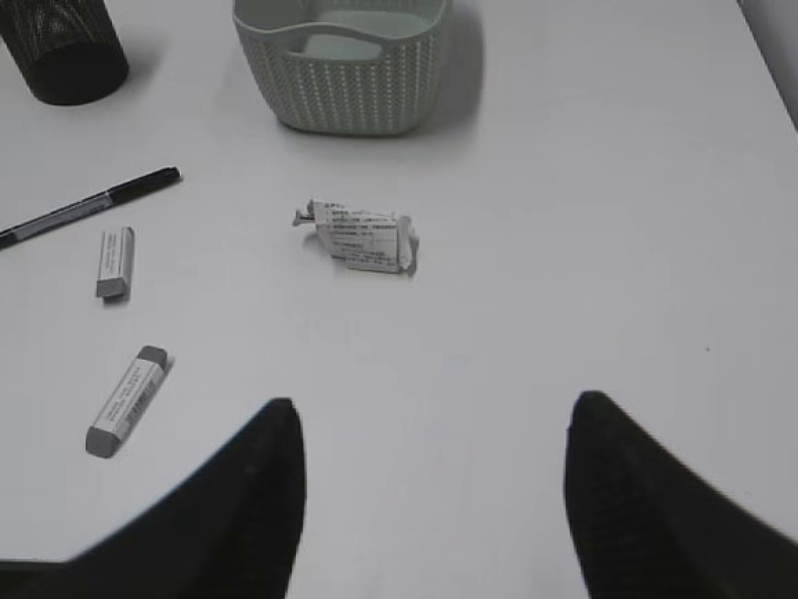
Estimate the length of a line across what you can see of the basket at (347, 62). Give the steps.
Actual size ≈ 13.6 cm
Edge pixels: (251, 68), (441, 68)
Size in the image = 441 − 251 = 190 px
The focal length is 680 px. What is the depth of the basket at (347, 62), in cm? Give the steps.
Depth = focal length × actual size ÷ size in the image = 680 × 13.6 ÷ 190 = 48.7 cm
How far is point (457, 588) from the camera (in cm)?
32.6
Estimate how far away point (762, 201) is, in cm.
49.0
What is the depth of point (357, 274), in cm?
44.4
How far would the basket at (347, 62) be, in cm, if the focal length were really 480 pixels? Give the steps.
Depth = focal length × actual size ÷ size in the image = 480 × 13.6 ÷ 190 = 34.4 cm
